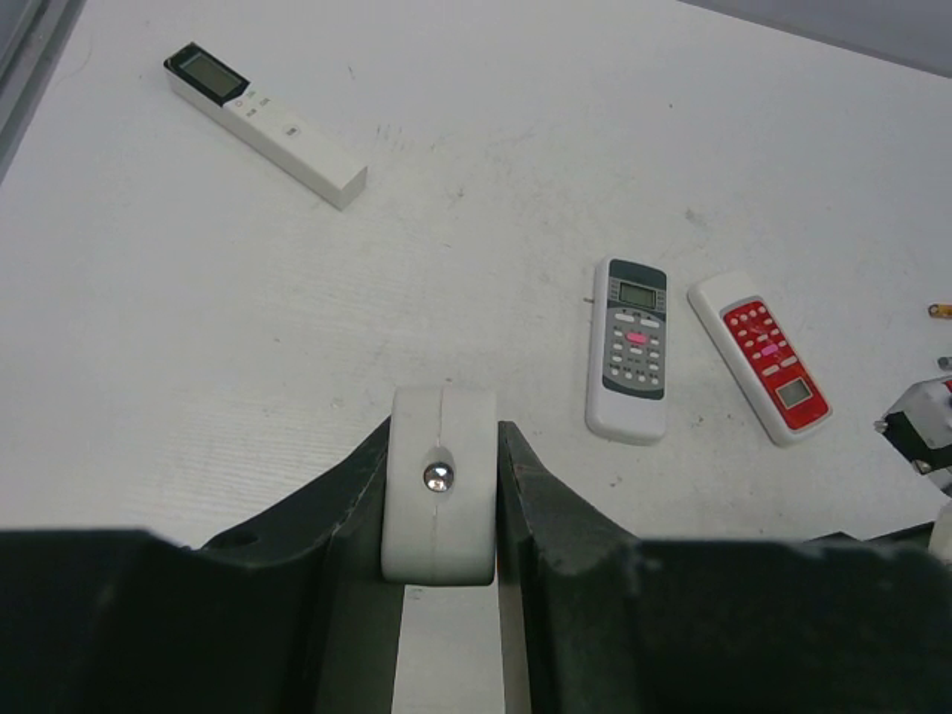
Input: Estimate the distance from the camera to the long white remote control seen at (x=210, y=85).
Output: 391 mm
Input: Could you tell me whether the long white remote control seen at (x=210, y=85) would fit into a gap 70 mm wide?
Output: Yes
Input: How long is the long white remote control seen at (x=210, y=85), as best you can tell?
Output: 155 mm
